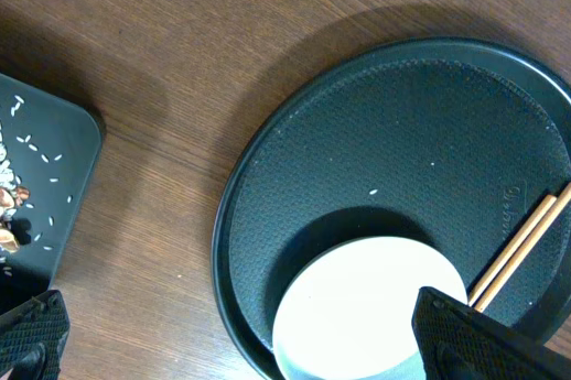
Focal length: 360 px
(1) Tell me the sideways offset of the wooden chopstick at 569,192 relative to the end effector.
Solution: right by 0.305 m
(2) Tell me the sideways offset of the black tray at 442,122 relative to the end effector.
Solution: right by 0.173 m
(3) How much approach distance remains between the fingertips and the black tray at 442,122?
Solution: roughly 0.231 m
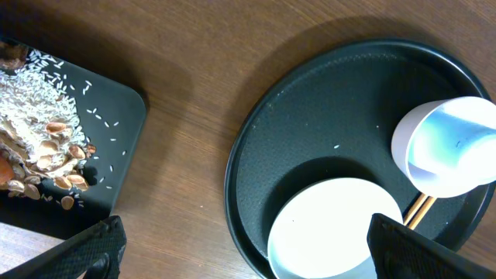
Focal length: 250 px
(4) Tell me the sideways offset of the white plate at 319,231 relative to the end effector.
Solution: right by 0.098 m
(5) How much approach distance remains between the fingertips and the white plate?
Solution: roughly 0.186 m
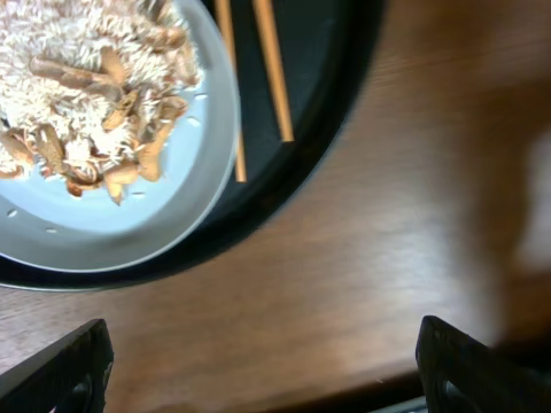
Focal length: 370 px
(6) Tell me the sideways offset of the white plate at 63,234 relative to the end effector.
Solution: left by 0.129 m
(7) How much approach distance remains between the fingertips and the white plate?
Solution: roughly 0.132 m
